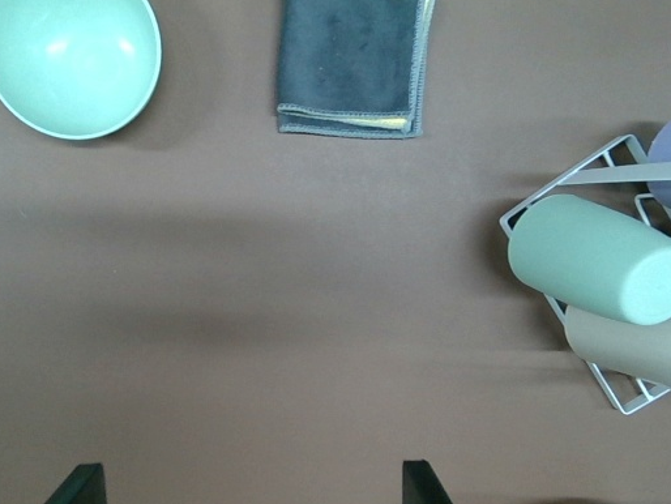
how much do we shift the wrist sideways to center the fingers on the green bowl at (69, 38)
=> left 0.168 m
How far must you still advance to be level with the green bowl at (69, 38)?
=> 0.280 m
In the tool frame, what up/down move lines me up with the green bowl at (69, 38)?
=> up 0.233 m
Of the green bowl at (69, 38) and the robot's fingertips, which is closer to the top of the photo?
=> the green bowl at (69, 38)
